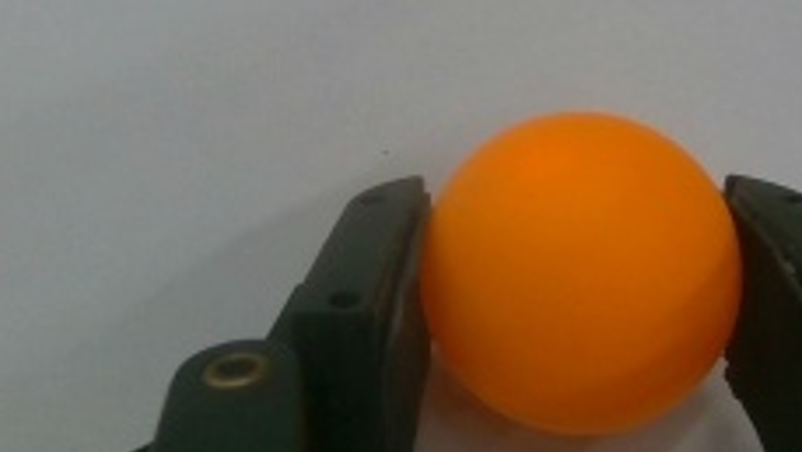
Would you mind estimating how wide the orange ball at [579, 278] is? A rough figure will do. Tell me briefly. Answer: Width-wise, the orange ball at [579, 278] comes in at 33 mm.
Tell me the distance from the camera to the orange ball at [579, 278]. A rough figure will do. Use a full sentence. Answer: In camera coordinates, the orange ball at [579, 278] has a depth of 69 mm.
